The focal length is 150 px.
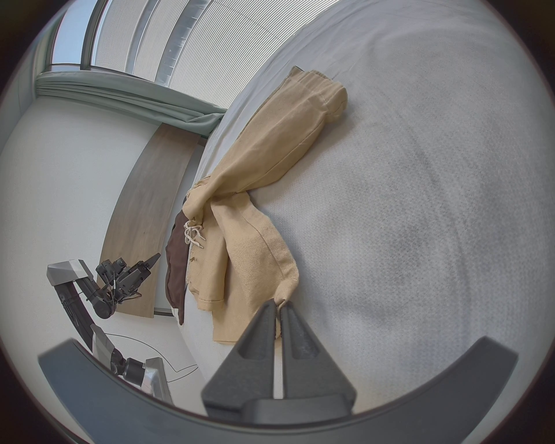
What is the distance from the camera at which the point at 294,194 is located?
5.27 inches

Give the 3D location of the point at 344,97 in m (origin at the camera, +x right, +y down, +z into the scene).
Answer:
(0.053, -0.097, 0.089)

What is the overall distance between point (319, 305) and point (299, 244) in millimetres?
47

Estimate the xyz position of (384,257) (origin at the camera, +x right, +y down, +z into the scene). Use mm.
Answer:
(55, 18, 66)

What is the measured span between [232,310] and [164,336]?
0.99m

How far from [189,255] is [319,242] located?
1.514ft

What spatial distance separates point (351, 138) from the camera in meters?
0.10

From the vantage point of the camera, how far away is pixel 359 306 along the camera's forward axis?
0.07 meters

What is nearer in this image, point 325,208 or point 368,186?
point 368,186

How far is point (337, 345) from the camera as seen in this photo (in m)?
0.07

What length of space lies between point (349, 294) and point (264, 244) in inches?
2.59

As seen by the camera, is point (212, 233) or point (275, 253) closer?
point (275, 253)

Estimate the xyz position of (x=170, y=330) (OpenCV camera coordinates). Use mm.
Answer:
(-659, 667, 674)

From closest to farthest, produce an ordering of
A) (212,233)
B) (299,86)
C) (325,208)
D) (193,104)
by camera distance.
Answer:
(325,208) → (299,86) → (212,233) → (193,104)

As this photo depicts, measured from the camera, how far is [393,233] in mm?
65

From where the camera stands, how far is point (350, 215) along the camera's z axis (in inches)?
3.44

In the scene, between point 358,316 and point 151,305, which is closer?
point 358,316

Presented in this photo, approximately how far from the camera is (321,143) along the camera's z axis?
11.9cm

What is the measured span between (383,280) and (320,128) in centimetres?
11.9

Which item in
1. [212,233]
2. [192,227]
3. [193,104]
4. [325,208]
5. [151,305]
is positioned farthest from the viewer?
[193,104]

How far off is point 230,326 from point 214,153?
0.61 meters

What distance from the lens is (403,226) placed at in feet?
0.20

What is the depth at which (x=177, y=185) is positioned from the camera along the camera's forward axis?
97.2cm
